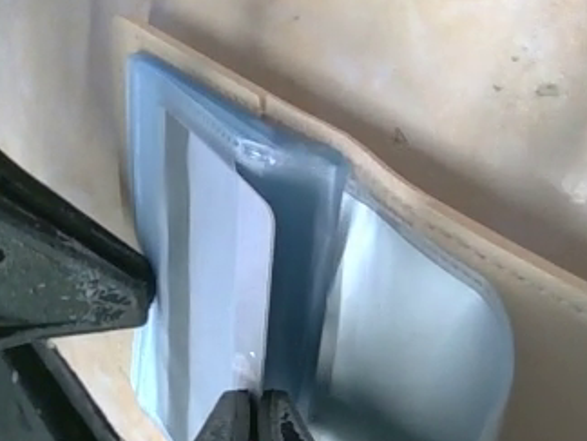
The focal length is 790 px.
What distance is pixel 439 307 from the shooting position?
127 millimetres

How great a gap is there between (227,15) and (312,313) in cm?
6.5

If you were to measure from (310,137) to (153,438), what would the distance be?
0.379ft

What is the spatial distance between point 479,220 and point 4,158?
11.4cm

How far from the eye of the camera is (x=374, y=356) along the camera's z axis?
0.14 metres

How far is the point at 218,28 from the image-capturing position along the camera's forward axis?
0.561 ft

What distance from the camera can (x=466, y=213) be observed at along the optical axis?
0.12 meters

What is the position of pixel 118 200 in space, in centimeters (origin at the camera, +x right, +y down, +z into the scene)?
(-4.8, -0.5, 21.7)

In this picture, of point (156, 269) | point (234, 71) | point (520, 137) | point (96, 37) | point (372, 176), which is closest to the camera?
point (520, 137)

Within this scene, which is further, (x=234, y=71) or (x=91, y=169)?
(x=91, y=169)

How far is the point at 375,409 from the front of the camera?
144 mm

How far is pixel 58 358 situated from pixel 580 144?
23.3 cm

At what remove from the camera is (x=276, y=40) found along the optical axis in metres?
0.16

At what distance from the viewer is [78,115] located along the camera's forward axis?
0.756ft

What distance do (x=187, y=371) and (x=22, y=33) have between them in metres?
0.13

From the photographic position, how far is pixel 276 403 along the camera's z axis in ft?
0.42

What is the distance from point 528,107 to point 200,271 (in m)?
0.08

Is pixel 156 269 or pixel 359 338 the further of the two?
pixel 156 269

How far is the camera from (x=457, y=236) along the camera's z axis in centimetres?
12.3

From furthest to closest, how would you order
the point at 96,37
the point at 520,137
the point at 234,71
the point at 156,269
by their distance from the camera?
the point at 96,37
the point at 156,269
the point at 234,71
the point at 520,137

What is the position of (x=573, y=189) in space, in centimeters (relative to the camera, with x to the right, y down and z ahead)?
(3.8, -0.4, 10.9)

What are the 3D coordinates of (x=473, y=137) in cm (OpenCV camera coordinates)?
(2.7, -1.2, 12.2)

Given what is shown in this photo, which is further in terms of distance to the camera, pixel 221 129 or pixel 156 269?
pixel 156 269
